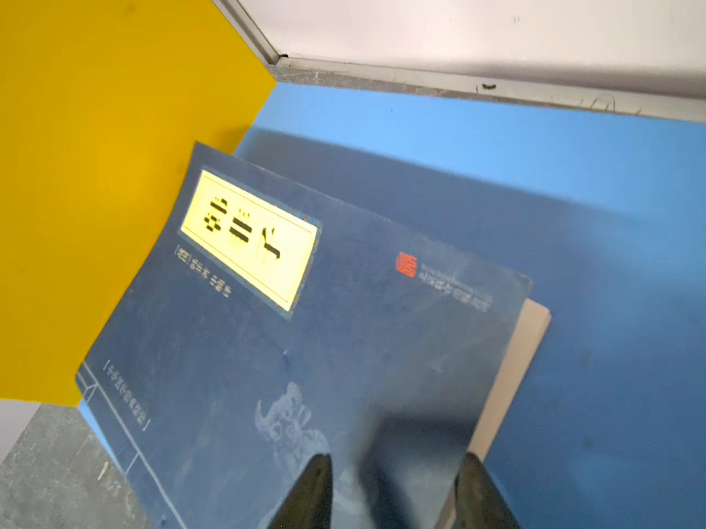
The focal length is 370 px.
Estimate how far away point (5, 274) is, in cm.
15.0
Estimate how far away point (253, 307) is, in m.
0.141
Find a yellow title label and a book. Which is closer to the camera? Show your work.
Yellow title label: at (260, 239), depth ≈ 14.9 cm
Book: at (304, 330), depth ≈ 12.5 cm
Depths: 12.5 < 14.9
Closer: book
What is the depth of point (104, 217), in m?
0.171
